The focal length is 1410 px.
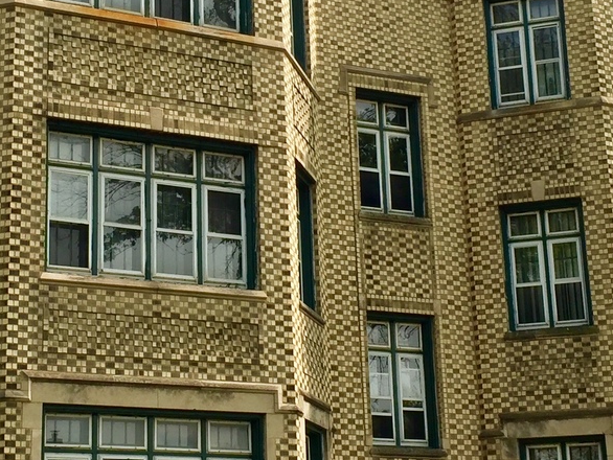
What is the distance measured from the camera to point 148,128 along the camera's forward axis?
16.5 meters

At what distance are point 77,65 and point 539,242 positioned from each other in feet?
23.8

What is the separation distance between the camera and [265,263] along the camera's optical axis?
55.2 ft

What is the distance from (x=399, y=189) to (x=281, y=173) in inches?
127

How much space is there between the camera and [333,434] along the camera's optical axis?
59.2 ft

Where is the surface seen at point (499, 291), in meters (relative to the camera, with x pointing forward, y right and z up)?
(19.80, 2.68, -0.85)

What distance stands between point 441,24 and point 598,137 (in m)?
2.91

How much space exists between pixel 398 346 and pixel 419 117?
133 inches

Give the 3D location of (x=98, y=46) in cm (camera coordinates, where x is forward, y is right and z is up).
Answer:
(1661, -246, 218)

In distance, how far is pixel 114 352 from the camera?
15.6m

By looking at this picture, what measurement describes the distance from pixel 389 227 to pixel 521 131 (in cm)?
245

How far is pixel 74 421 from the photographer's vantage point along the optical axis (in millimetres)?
15437

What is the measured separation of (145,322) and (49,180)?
1987mm

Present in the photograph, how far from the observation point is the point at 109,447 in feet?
50.8

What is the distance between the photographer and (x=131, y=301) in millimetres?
15937

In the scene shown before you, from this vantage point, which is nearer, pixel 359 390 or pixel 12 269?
pixel 12 269

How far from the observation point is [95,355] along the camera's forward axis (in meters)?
15.5

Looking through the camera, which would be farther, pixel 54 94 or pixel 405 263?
pixel 405 263

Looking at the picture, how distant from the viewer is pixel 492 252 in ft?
65.4

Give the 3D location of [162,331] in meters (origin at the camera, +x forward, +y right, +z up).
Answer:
(15.97, -1.63, -1.16)

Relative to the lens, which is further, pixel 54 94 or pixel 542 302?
pixel 542 302
